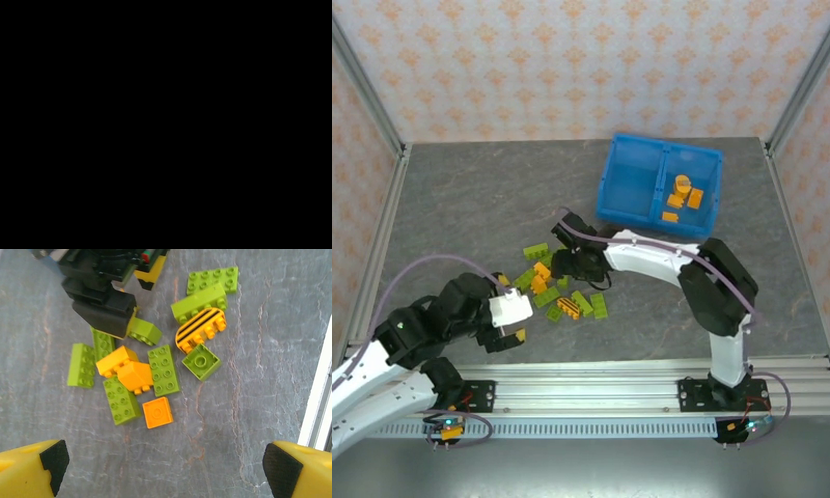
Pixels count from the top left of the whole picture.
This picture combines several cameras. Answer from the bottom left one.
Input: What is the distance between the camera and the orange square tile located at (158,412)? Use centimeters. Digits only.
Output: 25.2
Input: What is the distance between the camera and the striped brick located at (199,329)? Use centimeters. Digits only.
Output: 23.1
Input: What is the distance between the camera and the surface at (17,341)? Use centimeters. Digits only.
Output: 41.1
